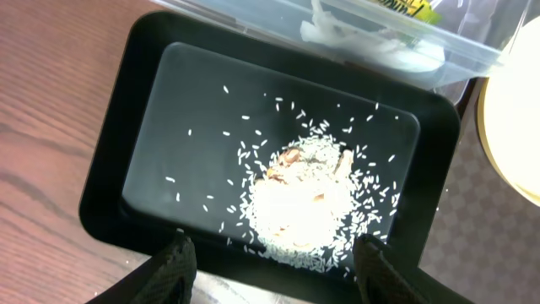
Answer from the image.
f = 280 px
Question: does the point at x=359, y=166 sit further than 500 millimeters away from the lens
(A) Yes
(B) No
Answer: (B) No

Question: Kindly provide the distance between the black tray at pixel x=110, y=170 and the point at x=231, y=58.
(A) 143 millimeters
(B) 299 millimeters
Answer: (A) 143 millimeters

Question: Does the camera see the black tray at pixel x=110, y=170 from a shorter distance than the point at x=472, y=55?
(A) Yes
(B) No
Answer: (B) No

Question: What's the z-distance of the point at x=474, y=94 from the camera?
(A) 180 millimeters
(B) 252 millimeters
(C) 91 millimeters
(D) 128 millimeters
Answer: (B) 252 millimeters

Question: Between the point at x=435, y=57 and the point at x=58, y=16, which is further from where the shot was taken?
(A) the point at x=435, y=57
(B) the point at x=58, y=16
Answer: (B) the point at x=58, y=16

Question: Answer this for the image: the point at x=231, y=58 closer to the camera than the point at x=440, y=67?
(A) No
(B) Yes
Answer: (A) No

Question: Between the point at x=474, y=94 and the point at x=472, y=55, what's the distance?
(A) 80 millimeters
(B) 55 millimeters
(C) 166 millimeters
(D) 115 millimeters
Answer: (D) 115 millimeters

